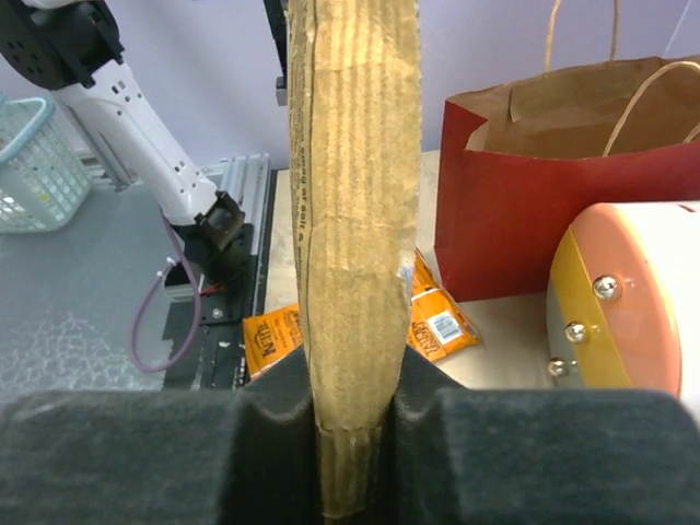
Operator: I need the actual distance from the spot at (223, 504) to the spot at (451, 282), not the on-screen one.
[A] 568 mm
[B] 1109 mm
Robot: A
Operator: Please tell me whether the spot at (451, 282) or the spot at (112, 78) is farther from the camera.
[A] the spot at (112, 78)
[B] the spot at (451, 282)
Robot: B
Operator: Can you tell if the spot at (258, 305) is more than 900 mm away from the camera?
[A] Yes
[B] No
Robot: B
Operator: depth of the spot at (490, 82)
[A] 1292 mm
[B] 760 mm
[C] 447 mm
Robot: B
Operator: Tell me the distance from the viewpoint to the spot at (79, 166).
[A] 444 mm
[B] 850 mm
Robot: B
Operator: What is the depth value of the spot at (223, 504)?
[A] 64 mm
[B] 30 mm
Robot: B
Operator: Tell me if the spot at (335, 103) is beyond 100 mm from the camera.
[A] Yes
[B] No
Robot: B
